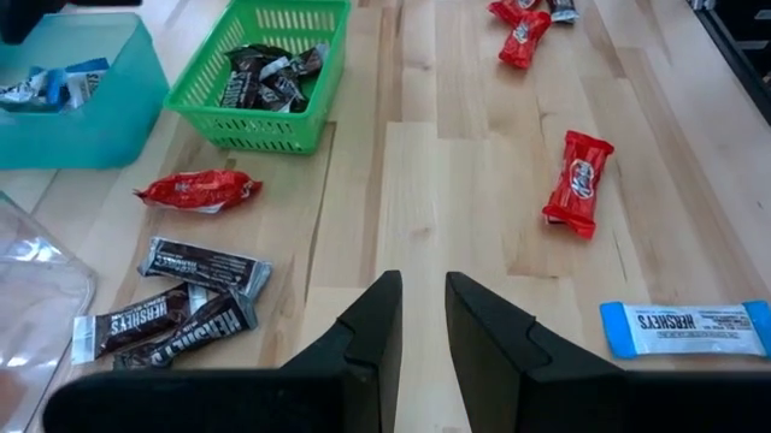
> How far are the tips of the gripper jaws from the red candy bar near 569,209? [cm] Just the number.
19.9
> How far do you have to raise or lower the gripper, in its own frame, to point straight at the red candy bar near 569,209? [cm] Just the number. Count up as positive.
-3.0
